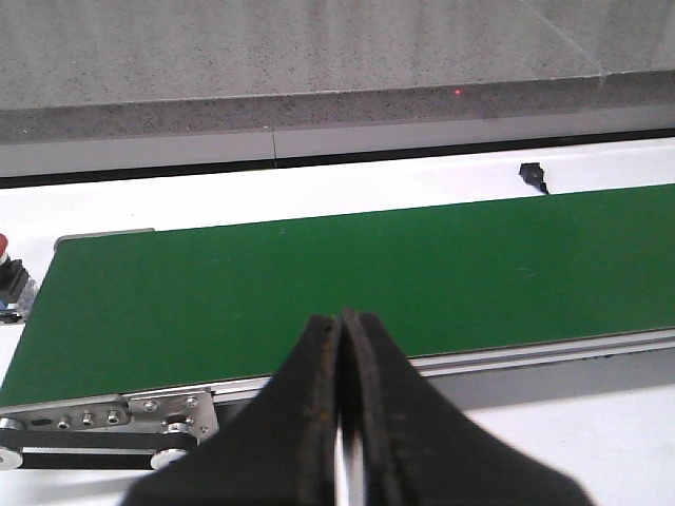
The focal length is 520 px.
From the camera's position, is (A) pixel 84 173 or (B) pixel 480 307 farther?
(A) pixel 84 173

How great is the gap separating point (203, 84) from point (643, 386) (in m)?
0.499

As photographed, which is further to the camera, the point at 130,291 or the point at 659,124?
the point at 659,124

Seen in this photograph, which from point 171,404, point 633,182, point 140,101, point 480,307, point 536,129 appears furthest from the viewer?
point 536,129

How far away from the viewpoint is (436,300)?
36.8 centimetres

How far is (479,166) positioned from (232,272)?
0.351 m

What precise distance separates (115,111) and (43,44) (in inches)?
8.22

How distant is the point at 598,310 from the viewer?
0.358 metres

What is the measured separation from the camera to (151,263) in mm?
400

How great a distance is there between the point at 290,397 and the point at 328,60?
0.581m

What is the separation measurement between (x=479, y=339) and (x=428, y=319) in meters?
0.035

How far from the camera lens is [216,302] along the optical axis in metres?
0.370

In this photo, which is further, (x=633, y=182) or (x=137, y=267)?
(x=633, y=182)

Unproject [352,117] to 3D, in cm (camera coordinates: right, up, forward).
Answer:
(1.6, 12.5, 57.8)

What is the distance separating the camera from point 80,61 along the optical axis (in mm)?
614

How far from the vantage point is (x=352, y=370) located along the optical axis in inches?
3.97

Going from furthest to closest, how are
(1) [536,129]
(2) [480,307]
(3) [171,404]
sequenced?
(1) [536,129], (2) [480,307], (3) [171,404]

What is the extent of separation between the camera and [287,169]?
0.614 meters

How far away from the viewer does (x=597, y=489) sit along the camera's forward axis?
338mm

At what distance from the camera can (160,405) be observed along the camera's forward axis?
0.322 metres

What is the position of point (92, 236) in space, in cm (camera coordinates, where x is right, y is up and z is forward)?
(-20.0, -0.6, 42.3)

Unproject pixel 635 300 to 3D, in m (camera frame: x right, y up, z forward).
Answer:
(0.207, -0.050, 0.364)

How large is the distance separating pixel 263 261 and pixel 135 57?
36.9 cm
